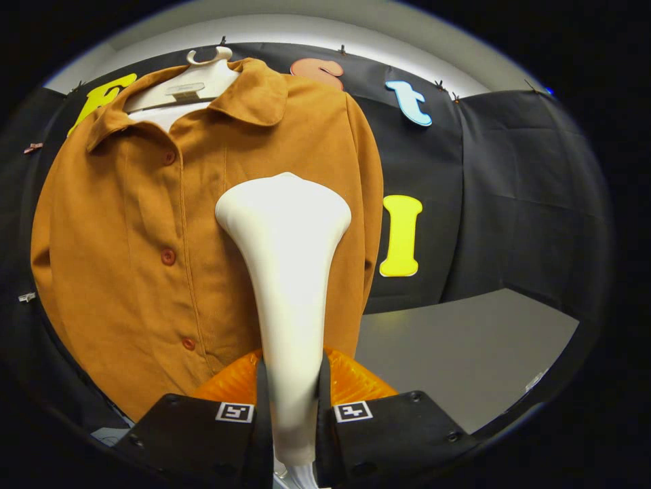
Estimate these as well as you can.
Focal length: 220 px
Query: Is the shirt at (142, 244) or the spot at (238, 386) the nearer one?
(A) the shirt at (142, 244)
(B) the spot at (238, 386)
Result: B
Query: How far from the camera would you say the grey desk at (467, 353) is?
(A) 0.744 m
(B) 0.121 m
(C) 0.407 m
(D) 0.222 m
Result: D
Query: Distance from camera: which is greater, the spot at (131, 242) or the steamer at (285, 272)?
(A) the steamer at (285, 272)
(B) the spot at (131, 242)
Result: B
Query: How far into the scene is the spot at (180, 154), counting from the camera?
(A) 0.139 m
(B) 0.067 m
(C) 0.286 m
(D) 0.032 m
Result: A
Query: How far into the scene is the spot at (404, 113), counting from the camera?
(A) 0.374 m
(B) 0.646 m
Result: B
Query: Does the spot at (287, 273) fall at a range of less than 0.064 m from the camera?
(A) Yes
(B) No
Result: B
